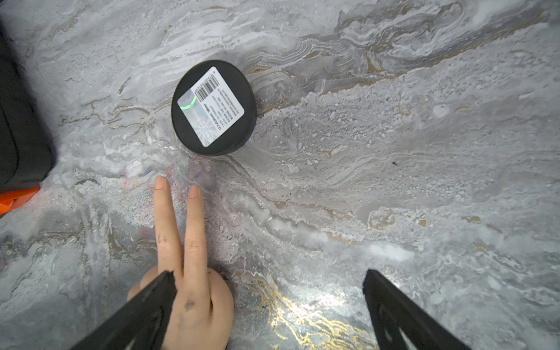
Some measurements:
Measure the width of the white label @ <211, 106> from the image.
0.050 m

Checking: how far is the white label @ <211, 106> from my camera right now?
0.184 m

